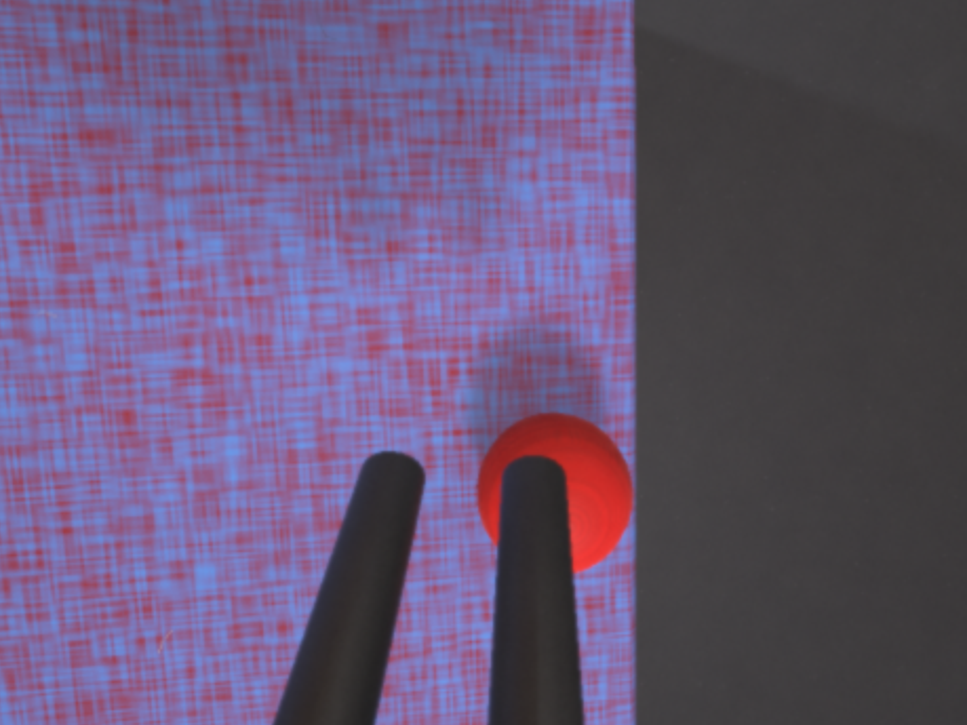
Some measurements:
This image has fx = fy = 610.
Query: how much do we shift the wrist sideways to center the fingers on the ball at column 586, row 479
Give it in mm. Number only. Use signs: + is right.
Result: 25
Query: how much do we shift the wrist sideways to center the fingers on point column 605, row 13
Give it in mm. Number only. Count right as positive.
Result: 32
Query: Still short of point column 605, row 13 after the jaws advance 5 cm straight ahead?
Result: yes
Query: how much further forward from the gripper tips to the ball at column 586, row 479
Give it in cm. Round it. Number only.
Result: 2
